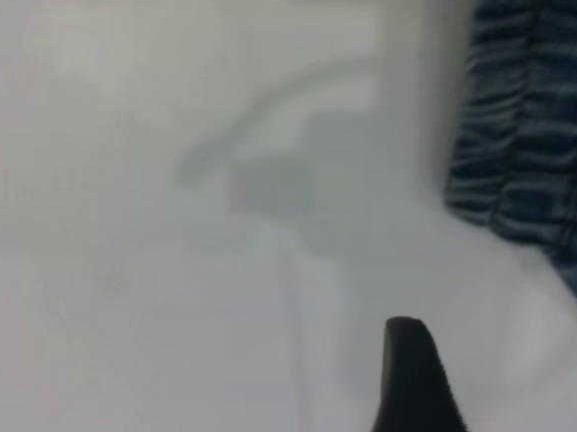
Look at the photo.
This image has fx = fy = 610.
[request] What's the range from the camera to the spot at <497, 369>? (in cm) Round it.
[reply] 21 cm
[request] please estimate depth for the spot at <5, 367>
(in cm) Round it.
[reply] 22 cm
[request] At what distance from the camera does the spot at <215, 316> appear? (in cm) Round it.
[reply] 21 cm
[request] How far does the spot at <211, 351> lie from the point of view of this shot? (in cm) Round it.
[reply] 22 cm
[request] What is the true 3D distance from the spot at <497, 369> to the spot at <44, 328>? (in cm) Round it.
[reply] 16 cm
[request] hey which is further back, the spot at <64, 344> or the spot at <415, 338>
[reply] the spot at <64, 344>
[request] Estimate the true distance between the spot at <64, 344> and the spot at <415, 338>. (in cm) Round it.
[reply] 15 cm
